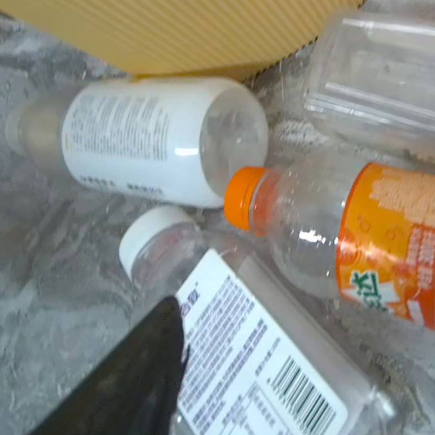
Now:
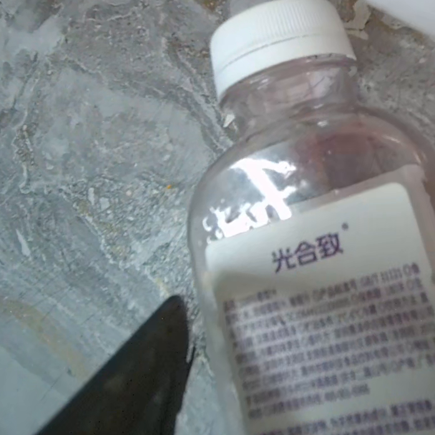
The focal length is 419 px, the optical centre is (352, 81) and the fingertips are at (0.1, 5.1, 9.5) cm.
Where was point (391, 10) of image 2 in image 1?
[180, 204]
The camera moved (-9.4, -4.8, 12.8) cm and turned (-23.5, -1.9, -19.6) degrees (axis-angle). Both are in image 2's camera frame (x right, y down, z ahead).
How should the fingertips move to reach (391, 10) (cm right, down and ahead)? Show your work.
Match in image 1: (180, 204)
Lens distortion: small
Corrected for the turn = (180, 204) rotated by (23.5, 1.9, 19.6) degrees = (195, -30)
Shift in x = 195 - 391 = -196 px
Pixels from centre = 195 - 352 = -157 px
Depth = (focal length × move right - pixels from centre × move ahead) / shift = (419 × (-9.4) - (-157) × 12.8) / (-196) = (-3938.6 - (-2009.6)) / (-196) = -1929 / (-196) = 9.8 cm
Right of the camera = (x - centre x) × depth / focal length = (391 - 352) × 9.8 / 419 = 0.9 cm
Down from the camera = (y - centre y) × depth / focal length = (10 - 81) × 9.8 / 419 = -1.7 cm
Offset = (right, down, depth) - fingertips = (0.9, -1.7, 9.8) - (0.1, 5.1, 9.5) = (0.8, -6.8, 0.3) cm
Is that point where the fingertips would close? no
